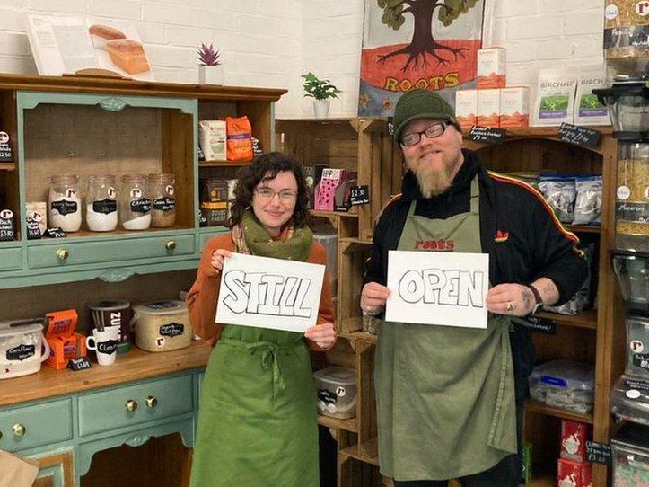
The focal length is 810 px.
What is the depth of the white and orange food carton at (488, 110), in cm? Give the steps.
Opposite edges: (489, 88), (487, 126)
Real span ≈ 14.2 cm
Apparent span = √((489 − 487)² + (126 − 88)²) = 38 px
Distance = focal length × real span ÷ apparent span = 810 × 14.2 ÷ 38 = 302.7 cm
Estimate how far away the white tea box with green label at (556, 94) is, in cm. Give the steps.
Opposite edges: (553, 69), (553, 126)
Real span ≈ 20.7 cm
Apparent span = 126 − 69 = 57 px
Distance = focal length × real span ÷ apparent span = 810 × 20.7 ÷ 57 = 294.2 cm
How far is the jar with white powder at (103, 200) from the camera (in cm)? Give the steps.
Opposite edges: (102, 175), (101, 232)
Real span ≈ 22.5 cm
Apparent span = √((102 − 101)² + (232 − 175)²) = 57 px
Distance = focal length × real span ÷ apparent span = 810 × 22.5 ÷ 57 = 319.7 cm
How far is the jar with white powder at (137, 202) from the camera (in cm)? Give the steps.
Opposite edges: (134, 175), (135, 231)
Real span ≈ 22.6 cm
Apparent span = √((135 − 134)² + (231 − 175)²) = 56 px
Distance = focal length × real span ÷ apparent span = 810 × 22.6 ÷ 56 = 326.9 cm
